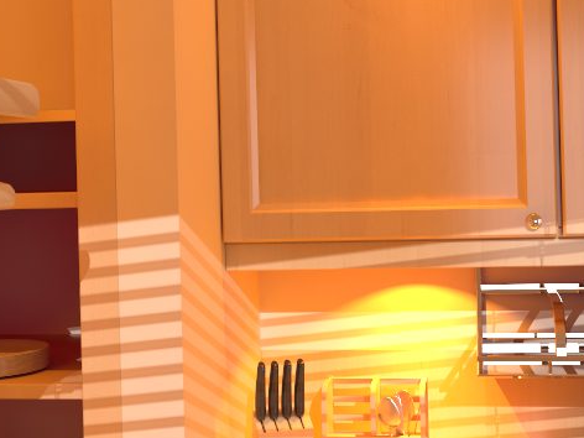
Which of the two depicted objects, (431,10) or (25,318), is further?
(25,318)

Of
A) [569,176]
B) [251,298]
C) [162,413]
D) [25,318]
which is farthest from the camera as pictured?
[25,318]

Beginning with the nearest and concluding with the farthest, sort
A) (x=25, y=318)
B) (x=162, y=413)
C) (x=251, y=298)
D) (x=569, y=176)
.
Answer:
1. (x=162, y=413)
2. (x=569, y=176)
3. (x=251, y=298)
4. (x=25, y=318)

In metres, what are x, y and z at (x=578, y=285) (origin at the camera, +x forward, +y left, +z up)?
(2.19, -0.57, -0.13)

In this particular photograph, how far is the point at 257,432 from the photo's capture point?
1.93m

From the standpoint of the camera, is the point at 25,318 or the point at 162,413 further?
the point at 25,318

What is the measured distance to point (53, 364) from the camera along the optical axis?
200 cm

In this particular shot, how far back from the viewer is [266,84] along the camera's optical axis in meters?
1.96

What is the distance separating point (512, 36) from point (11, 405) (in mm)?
1335

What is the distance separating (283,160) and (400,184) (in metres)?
0.21

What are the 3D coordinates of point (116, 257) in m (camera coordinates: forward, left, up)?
(1.74, 0.27, -0.06)

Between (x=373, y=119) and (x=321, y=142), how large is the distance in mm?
102

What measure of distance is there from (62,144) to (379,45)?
801 mm

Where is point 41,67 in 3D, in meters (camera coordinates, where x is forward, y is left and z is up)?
(1.81, 0.41, 0.25)

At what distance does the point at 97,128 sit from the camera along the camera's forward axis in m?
1.73

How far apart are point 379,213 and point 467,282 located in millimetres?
395

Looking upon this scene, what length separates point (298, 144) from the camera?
6.43 feet

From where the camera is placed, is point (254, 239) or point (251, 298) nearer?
point (254, 239)

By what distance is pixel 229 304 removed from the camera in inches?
80.4

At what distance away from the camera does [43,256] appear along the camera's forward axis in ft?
7.85

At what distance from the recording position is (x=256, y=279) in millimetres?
2286

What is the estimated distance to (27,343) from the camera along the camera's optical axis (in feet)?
6.61

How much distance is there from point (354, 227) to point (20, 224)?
2.74ft
